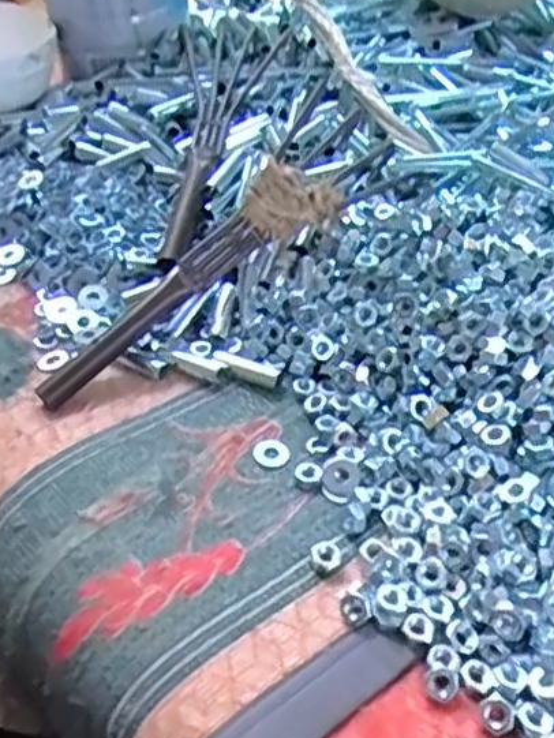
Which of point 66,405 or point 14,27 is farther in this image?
point 14,27

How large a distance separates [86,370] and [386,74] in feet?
1.30

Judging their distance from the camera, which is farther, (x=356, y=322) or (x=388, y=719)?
(x=356, y=322)

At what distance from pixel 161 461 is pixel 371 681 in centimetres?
15.0

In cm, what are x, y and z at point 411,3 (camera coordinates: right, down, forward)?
(12.7, -34.6, 75.6)

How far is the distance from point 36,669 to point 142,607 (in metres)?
0.07

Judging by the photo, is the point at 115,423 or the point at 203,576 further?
the point at 115,423

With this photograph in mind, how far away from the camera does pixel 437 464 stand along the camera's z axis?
407mm

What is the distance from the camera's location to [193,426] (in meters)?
0.45

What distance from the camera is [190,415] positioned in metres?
0.45

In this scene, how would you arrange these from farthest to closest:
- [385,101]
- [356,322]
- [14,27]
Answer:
[14,27] → [385,101] → [356,322]

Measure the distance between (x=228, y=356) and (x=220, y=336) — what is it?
15mm

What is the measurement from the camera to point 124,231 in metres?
0.55

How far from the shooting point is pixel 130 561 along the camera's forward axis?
37.5 cm

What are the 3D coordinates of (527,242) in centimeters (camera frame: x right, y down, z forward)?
(13.6, -6.9, 44.0)

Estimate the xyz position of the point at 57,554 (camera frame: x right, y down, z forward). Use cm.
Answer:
(-10.1, 8.5, 38.5)

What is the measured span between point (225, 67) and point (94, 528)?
0.43m

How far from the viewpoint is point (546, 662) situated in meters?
0.34

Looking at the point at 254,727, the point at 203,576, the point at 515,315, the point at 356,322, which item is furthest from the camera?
the point at 356,322

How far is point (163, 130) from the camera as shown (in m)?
0.61

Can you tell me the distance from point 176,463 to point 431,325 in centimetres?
15.2

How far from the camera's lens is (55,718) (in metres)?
0.39

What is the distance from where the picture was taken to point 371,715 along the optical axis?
0.34m
